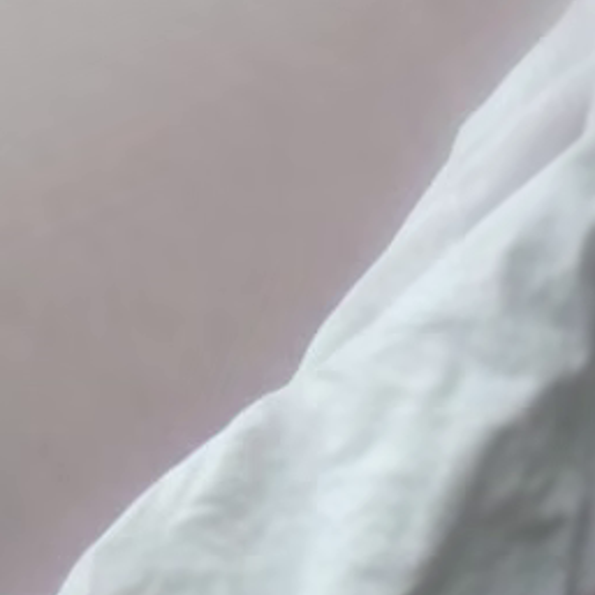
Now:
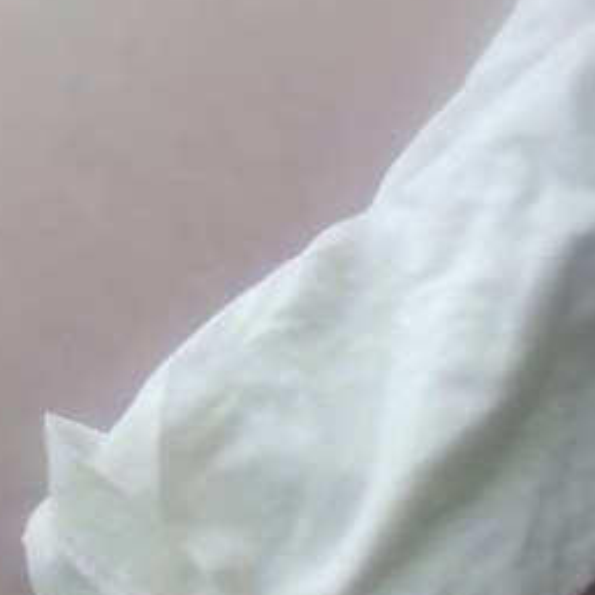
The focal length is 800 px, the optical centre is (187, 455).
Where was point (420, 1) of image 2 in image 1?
[358, 145]
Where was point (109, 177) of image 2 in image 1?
[42, 336]
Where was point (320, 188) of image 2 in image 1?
[248, 352]
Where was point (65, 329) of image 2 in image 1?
out of view
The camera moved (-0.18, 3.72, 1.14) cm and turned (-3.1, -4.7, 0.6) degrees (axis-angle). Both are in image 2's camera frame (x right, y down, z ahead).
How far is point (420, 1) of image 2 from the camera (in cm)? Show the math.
Match in image 1: (358, 145)
Lens distortion: too large to triangulate
Depth by eye ≈ 25.2 cm
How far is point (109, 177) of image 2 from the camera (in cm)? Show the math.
Match in image 1: (42, 336)
Lens distortion: too large to triangulate
Depth by eye ≈ 24.5 cm
